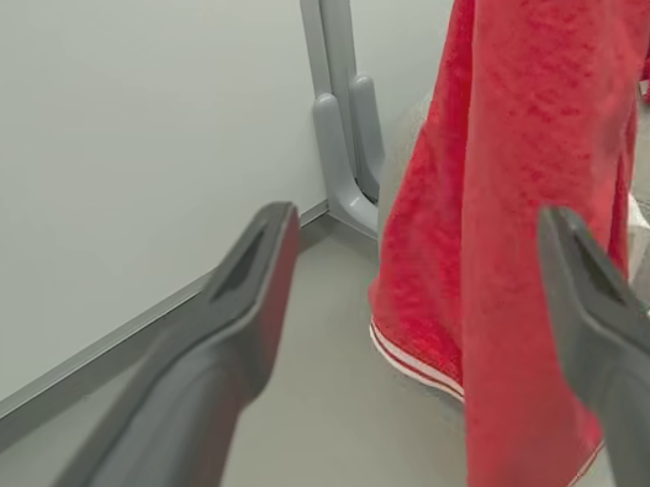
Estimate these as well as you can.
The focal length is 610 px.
Operator: How far from the camera would you say point [180, 96] is? (in m) Round it.
Robot: From where the picture was taken, point [180, 96] is about 0.64 m away.
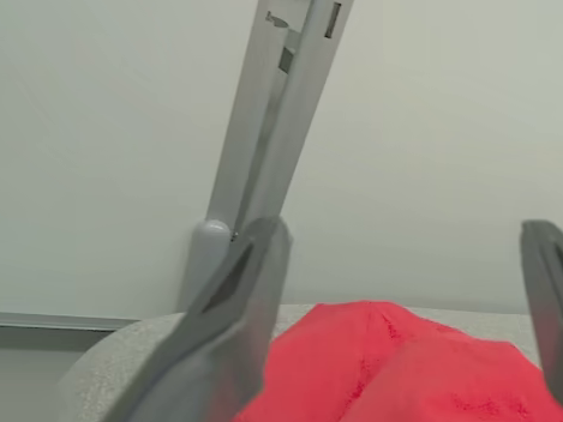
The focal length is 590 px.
Operator: How far from the camera would you say point [139, 199] is? (in m) Round it.
Robot: From where the picture was taken, point [139, 199] is about 0.62 m away.
